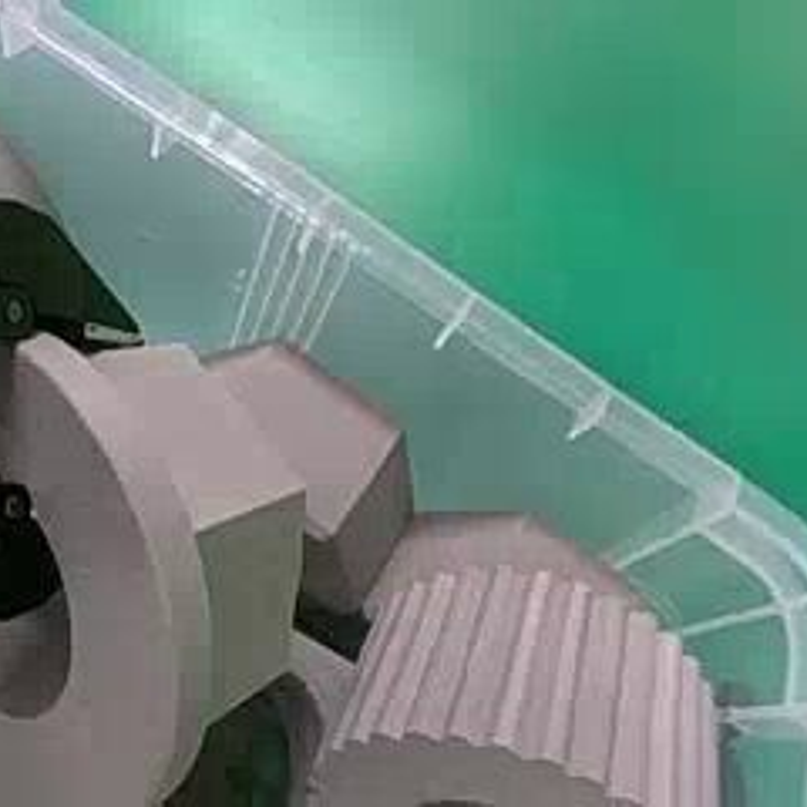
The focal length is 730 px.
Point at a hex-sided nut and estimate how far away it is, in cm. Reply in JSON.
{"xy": [341, 442], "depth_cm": 22.6}
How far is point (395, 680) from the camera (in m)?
0.179
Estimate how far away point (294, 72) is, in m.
0.449
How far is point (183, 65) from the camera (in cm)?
42.3
